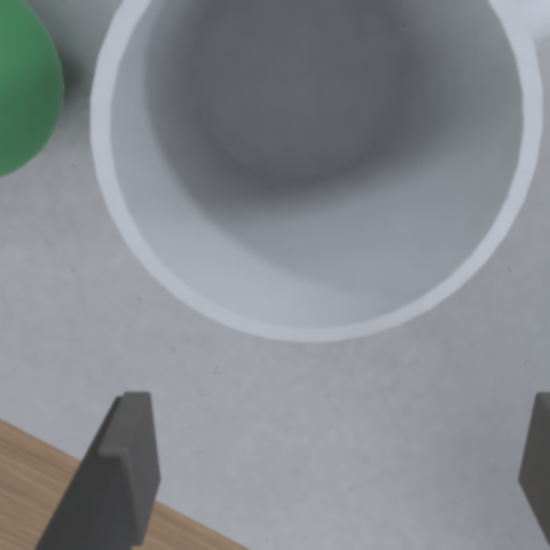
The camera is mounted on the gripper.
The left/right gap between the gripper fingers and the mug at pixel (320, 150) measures 0.1 centimetres left.
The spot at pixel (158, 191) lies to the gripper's left.
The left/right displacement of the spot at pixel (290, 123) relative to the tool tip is 1.1 centimetres left.
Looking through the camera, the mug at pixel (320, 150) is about 19.0 centimetres away.
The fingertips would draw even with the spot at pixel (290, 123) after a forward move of 9.4 centimetres.
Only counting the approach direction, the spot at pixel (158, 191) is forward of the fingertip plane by 1.7 centimetres.
